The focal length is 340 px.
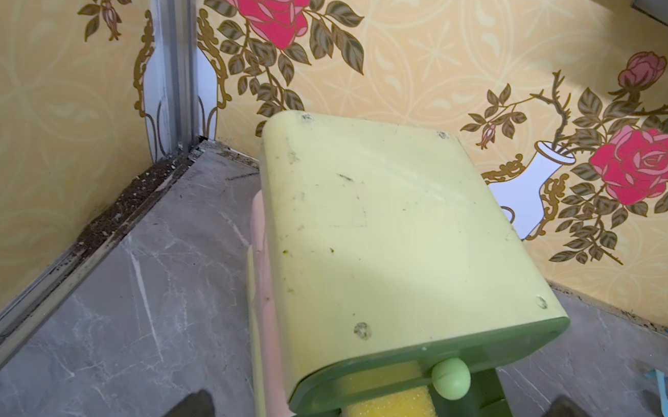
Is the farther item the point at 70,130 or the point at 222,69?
the point at 222,69

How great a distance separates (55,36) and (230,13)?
7.78 inches

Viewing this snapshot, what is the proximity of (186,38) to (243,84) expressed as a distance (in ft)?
0.28

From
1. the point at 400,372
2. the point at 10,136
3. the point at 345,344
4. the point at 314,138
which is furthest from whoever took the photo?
the point at 10,136

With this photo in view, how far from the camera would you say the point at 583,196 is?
0.49m

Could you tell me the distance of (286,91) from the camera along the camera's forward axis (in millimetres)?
519

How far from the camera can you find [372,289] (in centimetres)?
19.2

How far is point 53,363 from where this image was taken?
335mm

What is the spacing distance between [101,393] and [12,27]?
0.30 m

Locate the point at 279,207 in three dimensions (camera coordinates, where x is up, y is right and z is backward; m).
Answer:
(0.000, -0.034, -0.230)

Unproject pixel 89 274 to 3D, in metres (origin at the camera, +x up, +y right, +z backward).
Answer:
(-0.068, -0.260, -0.398)

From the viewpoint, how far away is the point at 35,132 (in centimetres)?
36.3

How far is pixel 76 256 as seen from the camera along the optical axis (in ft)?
1.49

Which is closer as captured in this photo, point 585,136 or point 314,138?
point 314,138

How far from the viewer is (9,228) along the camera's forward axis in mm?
372

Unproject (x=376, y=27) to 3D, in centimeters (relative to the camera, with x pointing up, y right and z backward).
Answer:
(21.3, 5.7, -43.5)

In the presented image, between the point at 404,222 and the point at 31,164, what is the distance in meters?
0.37

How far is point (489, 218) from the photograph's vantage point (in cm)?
26.2

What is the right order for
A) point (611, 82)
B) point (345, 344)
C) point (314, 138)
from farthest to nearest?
1. point (611, 82)
2. point (314, 138)
3. point (345, 344)

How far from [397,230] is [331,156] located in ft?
0.24

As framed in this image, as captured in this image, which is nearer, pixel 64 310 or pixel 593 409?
pixel 64 310

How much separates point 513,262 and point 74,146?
0.46m

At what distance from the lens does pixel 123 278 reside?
1.321 feet
